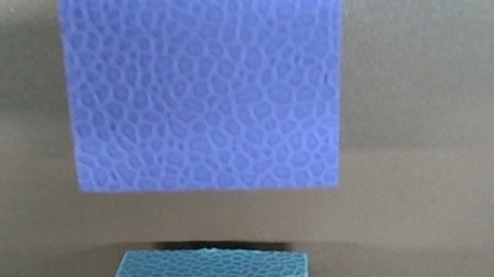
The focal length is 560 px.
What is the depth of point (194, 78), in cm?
17.4
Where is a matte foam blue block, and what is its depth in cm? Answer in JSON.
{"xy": [201, 10], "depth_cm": 16.8}
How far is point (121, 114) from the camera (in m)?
0.177
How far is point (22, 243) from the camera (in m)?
0.192
